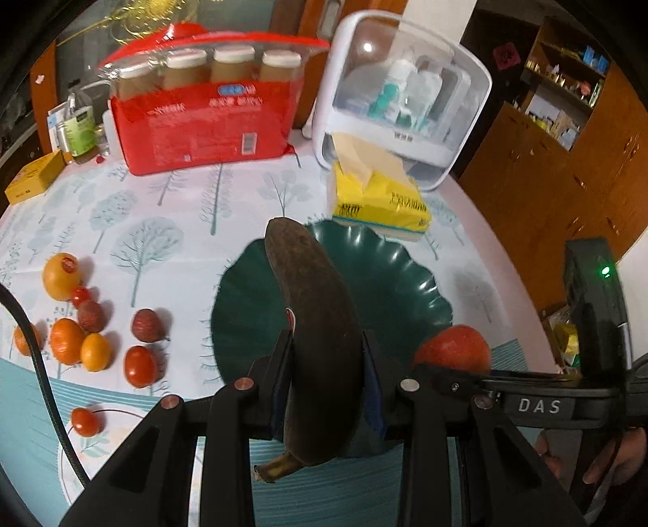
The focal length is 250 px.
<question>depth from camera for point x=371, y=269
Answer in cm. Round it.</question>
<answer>The estimated depth of point x=371, y=269 from the camera is 28 cm.</answer>
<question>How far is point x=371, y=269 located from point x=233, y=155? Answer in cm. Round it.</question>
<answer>Straight-line distance, point x=371, y=269 to point x=233, y=155: 28 cm.</answer>
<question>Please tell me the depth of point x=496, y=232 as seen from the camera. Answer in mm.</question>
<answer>In this image, the depth of point x=496, y=232 is roughly 1503 mm.</answer>
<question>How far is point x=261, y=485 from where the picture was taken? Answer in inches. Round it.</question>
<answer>Measured from the camera, point x=261, y=485 is 6 in away.</answer>
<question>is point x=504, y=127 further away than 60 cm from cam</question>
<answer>yes</answer>
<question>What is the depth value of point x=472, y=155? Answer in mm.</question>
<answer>Point x=472, y=155 sits 1617 mm from the camera.</answer>
